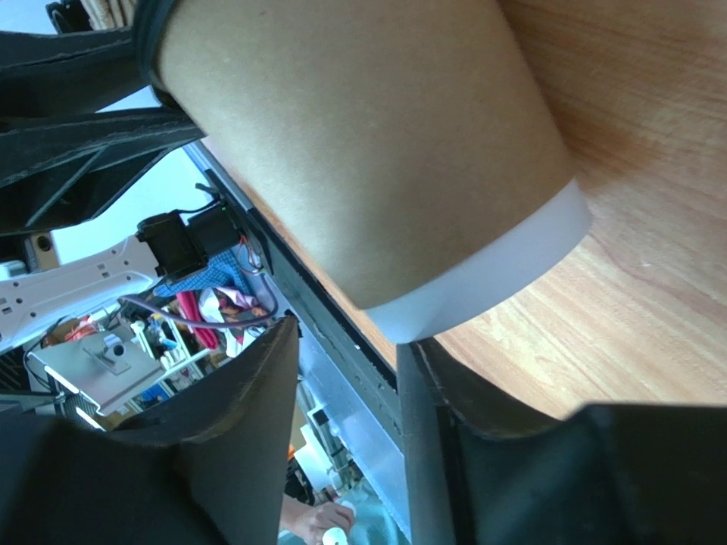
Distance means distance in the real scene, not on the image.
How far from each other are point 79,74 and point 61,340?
114.7 cm

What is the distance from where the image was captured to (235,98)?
3.95 inches

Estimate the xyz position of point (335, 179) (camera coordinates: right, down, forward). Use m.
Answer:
(-0.006, -0.019, 0.100)

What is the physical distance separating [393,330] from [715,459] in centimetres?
8.8

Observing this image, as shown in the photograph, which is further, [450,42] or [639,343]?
[639,343]

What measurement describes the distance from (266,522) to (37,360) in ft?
3.587

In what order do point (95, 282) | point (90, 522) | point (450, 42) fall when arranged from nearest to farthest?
point (90, 522) → point (450, 42) → point (95, 282)

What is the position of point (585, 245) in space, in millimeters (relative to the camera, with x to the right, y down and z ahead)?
(68, -8, 151)

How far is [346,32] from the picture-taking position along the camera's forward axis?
0.090m

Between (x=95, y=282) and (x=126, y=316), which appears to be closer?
(x=95, y=282)

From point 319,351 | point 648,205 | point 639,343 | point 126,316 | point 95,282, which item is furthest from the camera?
point 126,316

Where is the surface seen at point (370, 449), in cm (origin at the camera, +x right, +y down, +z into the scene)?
(1.0, 25.7, 71.2)

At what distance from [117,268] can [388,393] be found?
349 millimetres

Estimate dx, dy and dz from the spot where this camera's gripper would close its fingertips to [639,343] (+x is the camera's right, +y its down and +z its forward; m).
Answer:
(0.091, 0.005, 0.003)

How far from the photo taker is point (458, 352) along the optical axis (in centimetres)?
27.7

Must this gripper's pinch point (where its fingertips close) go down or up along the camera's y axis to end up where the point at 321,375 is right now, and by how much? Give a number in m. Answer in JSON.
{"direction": "down", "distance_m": 0.144}

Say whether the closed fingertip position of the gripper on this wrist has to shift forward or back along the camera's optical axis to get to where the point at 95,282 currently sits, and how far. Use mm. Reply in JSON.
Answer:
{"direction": "forward", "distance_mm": 392}

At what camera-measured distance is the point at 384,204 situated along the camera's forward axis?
0.326 ft

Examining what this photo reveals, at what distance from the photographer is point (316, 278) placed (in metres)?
0.526

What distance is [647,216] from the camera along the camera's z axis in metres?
0.127

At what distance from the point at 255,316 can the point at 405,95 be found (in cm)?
92.4

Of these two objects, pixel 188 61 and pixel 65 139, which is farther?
pixel 65 139

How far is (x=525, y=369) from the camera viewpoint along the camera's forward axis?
0.726 feet

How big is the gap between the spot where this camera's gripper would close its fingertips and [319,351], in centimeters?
51.8

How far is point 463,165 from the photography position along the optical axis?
0.317 ft

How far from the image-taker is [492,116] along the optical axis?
98mm

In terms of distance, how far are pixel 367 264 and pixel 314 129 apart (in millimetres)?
31
